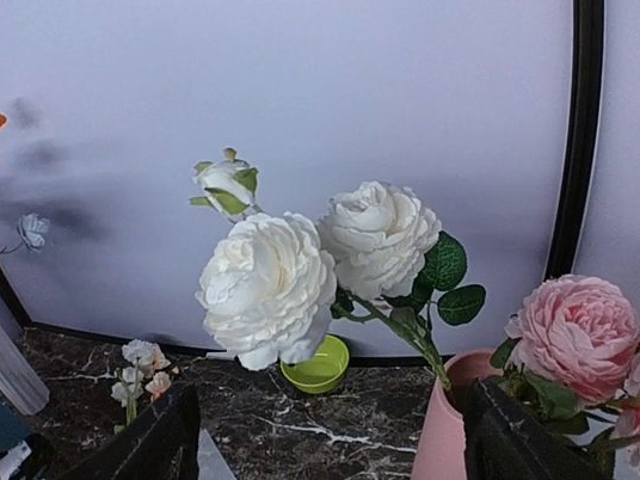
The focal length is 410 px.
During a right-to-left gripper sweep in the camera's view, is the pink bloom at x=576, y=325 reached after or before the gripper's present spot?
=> before
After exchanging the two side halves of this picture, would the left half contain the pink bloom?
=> yes
